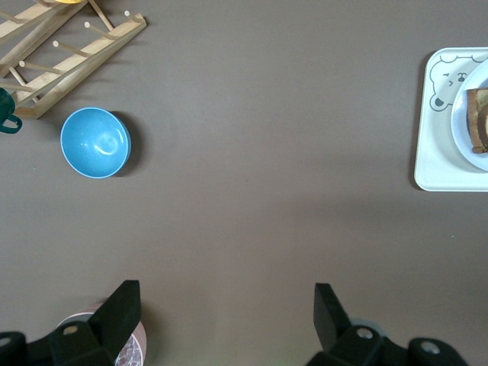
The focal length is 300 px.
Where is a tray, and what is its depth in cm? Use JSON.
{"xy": [438, 163], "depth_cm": 57.8}
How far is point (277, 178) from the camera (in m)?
0.598
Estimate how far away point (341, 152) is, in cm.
58.4
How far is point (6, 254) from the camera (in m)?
0.661
